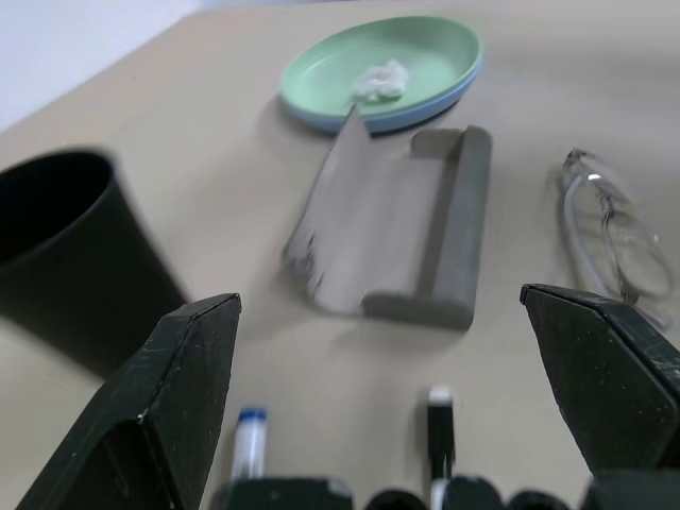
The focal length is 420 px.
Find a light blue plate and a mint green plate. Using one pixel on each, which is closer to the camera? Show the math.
Light blue plate: at (430, 109), depth ~ 32.9 cm
Mint green plate: at (426, 55), depth ~ 40.3 cm
Comparison: 32.9 < 40.3
Answer: light blue plate
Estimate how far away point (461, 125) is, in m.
0.33
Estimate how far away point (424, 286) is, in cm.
22.7
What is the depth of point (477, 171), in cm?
25.3
